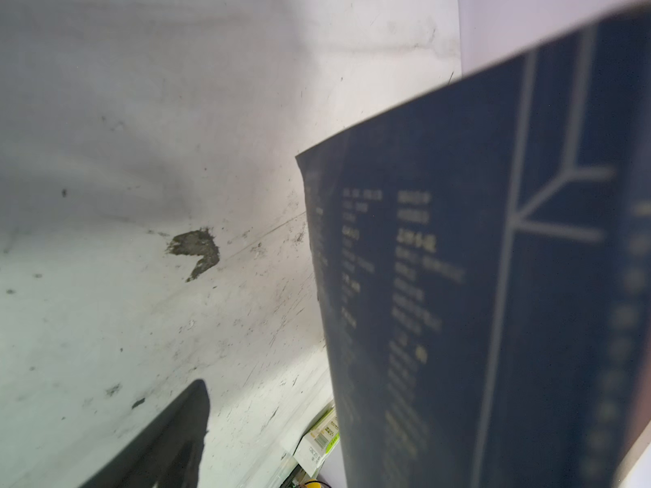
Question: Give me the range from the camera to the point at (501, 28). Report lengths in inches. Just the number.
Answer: 13.8

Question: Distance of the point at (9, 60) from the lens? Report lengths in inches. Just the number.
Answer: 2.7

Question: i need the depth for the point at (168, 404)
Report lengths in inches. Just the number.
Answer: 6.7

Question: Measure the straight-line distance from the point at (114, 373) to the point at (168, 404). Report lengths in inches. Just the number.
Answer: 2.1

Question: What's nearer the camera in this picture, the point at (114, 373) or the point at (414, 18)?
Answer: point at (114, 373)

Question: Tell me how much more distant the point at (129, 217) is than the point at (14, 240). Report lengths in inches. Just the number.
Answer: 1.0

